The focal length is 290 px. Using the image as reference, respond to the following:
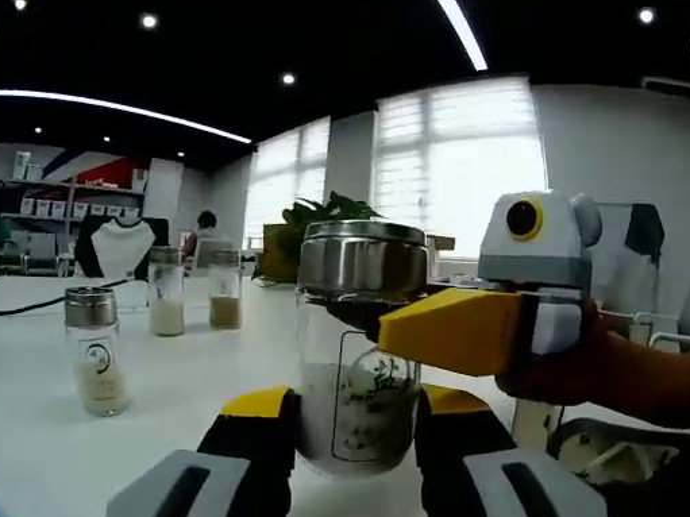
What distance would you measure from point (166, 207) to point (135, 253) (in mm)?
4164

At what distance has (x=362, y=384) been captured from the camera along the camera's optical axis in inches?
3.40

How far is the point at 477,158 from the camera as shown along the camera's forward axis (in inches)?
86.02

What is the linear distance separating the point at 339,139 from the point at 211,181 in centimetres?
327.0

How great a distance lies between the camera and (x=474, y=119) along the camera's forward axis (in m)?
2.177

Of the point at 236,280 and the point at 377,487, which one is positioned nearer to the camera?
the point at 377,487

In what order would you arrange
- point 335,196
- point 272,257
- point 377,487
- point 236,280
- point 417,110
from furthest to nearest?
point 417,110, point 272,257, point 335,196, point 236,280, point 377,487

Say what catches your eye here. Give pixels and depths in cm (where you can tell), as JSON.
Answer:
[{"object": "seasoning bottle", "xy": [357, 347], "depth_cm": 8.7}, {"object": "white worktop", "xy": [38, 442]}]

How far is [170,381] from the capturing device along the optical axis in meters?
0.206

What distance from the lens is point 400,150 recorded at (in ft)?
8.706

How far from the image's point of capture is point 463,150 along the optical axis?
2258 mm

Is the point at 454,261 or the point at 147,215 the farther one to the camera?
the point at 147,215

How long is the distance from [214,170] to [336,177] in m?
3.294

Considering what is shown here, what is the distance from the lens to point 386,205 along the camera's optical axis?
2732 millimetres

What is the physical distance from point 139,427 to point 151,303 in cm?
22.9

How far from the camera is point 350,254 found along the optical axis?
0.088m

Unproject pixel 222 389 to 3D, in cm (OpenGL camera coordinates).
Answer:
(-10.9, -11.3, -21.2)

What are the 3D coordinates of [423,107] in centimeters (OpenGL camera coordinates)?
(77.2, 152.6, -248.7)
